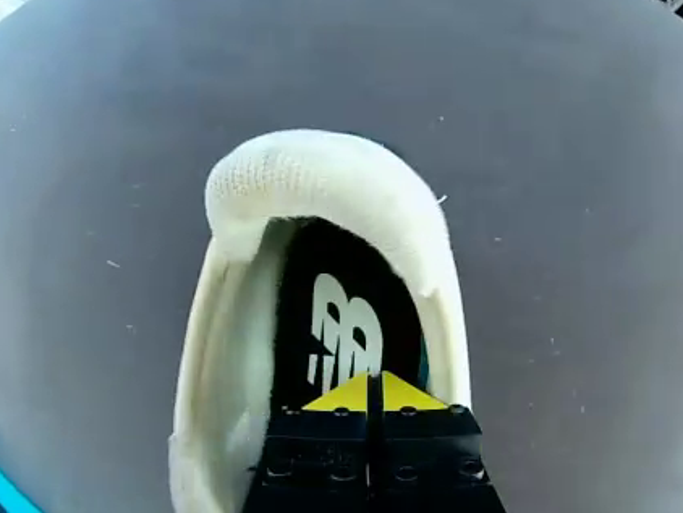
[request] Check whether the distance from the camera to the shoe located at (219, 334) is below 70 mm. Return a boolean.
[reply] false
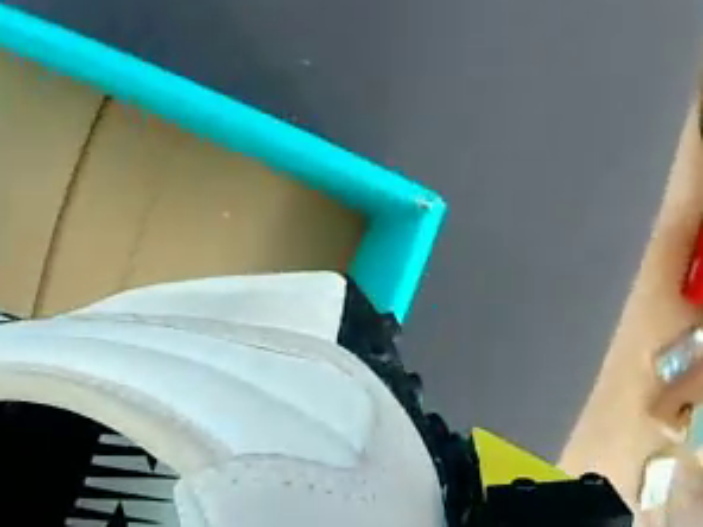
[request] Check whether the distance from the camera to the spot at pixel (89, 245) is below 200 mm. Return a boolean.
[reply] false
